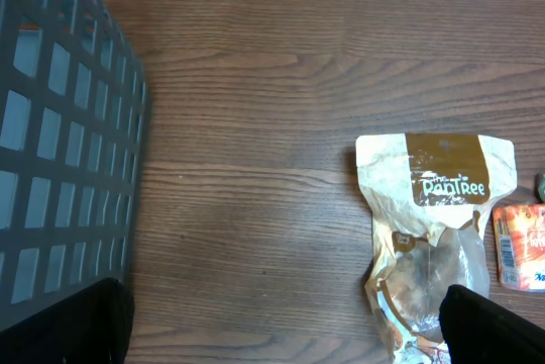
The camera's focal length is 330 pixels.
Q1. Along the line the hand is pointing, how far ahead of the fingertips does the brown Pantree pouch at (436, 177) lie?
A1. 17.7 cm

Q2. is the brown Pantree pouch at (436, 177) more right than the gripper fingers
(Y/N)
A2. Y

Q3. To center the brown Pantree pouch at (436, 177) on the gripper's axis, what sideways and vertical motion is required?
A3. 12.8 cm right, 4.4 cm down

